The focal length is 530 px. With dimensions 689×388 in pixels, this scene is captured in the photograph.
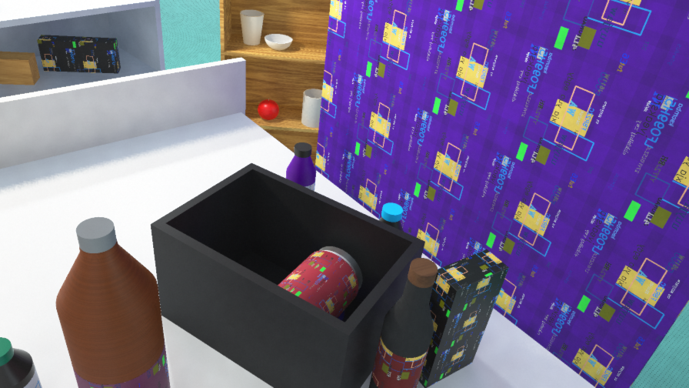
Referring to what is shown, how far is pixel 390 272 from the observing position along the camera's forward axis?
0.656m

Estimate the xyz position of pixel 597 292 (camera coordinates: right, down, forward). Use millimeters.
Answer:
(487, 190, 1018)

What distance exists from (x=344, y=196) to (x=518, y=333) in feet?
1.399

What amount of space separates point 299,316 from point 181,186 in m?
0.542

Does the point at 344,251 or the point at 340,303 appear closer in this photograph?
the point at 340,303

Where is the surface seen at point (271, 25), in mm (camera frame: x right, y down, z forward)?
(-252, -583, 1838)

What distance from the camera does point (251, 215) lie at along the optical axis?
86.2cm

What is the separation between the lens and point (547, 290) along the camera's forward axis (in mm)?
1106

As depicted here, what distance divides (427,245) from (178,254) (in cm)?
80.1

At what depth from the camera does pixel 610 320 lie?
101.4 cm

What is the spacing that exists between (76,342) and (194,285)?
0.219 metres

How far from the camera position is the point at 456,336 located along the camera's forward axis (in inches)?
27.01

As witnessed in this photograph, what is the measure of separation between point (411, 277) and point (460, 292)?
82 millimetres

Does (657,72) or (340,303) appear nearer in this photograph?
(340,303)

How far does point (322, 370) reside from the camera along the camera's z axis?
0.621 metres

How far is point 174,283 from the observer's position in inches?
28.10

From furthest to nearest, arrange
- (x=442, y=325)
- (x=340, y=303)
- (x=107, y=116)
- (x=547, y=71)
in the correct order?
(x=107, y=116) → (x=547, y=71) → (x=340, y=303) → (x=442, y=325)

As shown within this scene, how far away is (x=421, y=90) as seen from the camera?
121.3cm

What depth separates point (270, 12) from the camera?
1.812 m

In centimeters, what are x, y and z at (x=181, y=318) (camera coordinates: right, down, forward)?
(-23.1, 17.5, 74.8)

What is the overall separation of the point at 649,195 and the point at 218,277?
0.715 meters

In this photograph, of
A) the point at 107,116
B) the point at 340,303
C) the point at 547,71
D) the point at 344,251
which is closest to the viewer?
the point at 340,303
